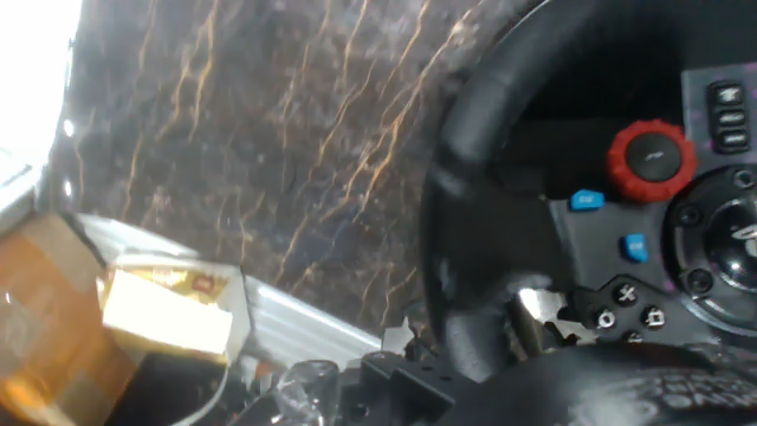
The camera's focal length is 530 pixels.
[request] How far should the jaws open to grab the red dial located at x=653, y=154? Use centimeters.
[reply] 3.6 cm.
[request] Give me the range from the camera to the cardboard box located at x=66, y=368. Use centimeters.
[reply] 47.3 cm.
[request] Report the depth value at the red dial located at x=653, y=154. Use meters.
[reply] 0.229 m.
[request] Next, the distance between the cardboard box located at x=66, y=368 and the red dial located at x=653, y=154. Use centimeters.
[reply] 49.2 cm.
